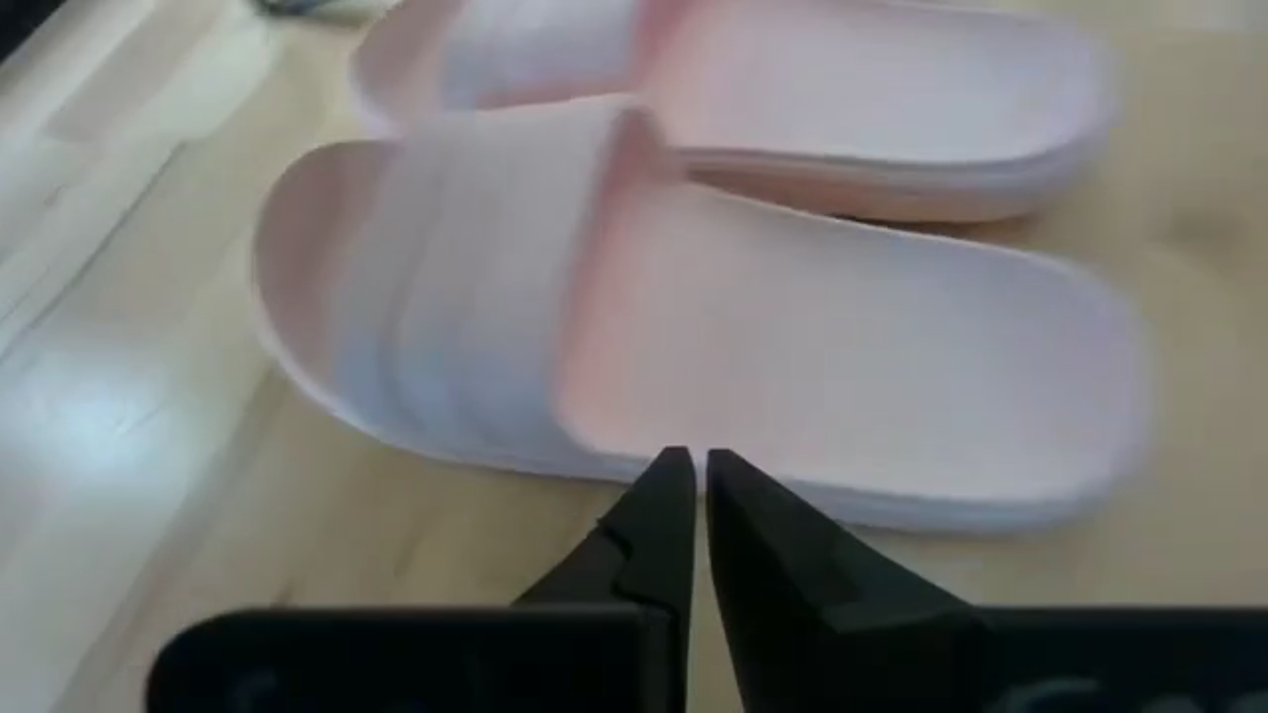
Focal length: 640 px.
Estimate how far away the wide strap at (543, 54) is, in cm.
21.3
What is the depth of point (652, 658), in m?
0.035
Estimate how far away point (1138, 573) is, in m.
0.163
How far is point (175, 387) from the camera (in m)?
0.221
